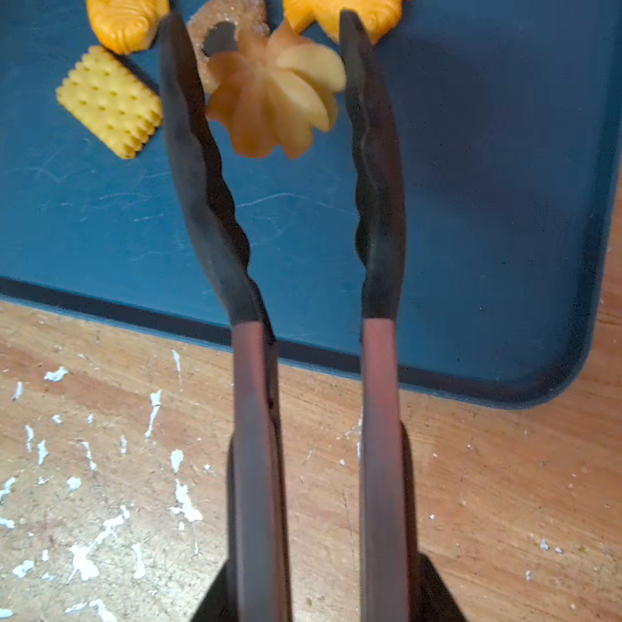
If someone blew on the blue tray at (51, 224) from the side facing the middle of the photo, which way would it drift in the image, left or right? left
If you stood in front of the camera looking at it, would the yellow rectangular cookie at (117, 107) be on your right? yes
